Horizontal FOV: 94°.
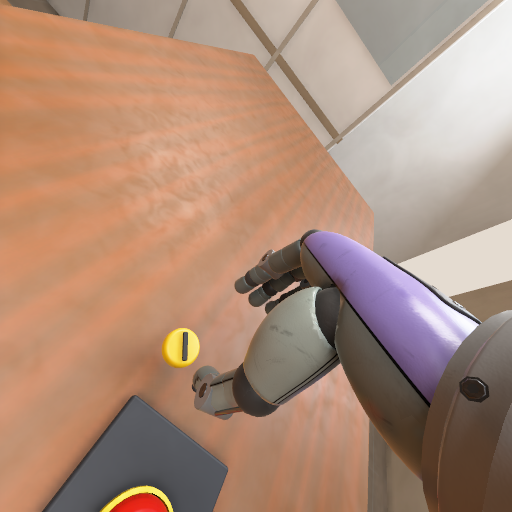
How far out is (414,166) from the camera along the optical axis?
1.94 meters

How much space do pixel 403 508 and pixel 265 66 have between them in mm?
2946

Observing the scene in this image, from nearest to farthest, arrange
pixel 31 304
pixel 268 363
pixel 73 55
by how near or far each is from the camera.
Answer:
pixel 268 363
pixel 31 304
pixel 73 55

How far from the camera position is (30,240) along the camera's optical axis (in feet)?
0.72

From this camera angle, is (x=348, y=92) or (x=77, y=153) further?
(x=348, y=92)

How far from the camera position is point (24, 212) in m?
0.23

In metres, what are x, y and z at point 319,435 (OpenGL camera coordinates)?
(0.091, -0.258, -0.339)

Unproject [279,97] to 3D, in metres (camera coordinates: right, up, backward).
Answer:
(0.090, 0.607, -0.906)

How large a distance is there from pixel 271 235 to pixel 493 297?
9.308 ft

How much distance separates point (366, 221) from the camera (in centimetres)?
95.0

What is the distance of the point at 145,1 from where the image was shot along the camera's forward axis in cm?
139.1

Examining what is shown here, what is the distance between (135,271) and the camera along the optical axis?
270mm

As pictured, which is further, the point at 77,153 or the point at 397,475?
the point at 397,475

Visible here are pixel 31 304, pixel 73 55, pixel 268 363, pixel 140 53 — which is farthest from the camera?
pixel 140 53

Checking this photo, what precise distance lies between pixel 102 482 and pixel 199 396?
144 mm

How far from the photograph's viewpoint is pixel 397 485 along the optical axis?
1.70 meters

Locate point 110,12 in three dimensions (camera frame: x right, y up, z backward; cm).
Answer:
(-92.1, 154.1, -149.7)

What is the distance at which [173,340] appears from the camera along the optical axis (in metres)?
0.22

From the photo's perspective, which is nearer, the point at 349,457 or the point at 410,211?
the point at 349,457

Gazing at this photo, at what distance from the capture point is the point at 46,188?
247 mm

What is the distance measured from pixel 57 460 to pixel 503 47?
2.51 meters

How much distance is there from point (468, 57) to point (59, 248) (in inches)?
93.24

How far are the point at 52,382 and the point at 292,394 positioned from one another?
0.21m
